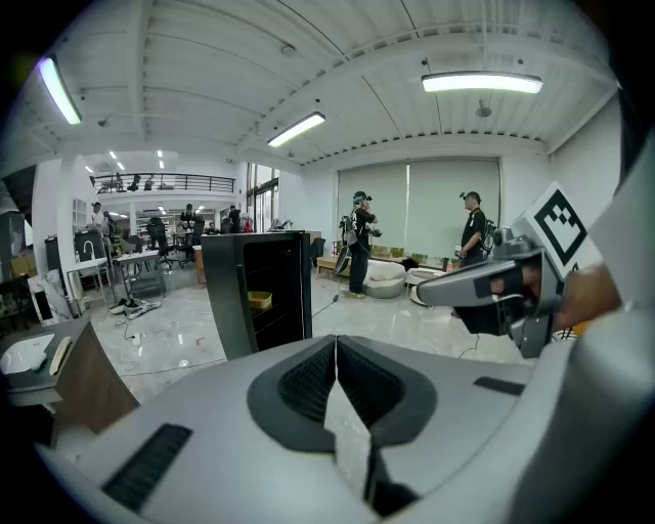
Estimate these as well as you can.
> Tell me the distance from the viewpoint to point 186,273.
270 cm
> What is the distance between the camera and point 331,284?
301 cm
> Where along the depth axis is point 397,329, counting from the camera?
160 cm
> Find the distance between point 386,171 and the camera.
305 cm
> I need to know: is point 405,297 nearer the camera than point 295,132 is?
No
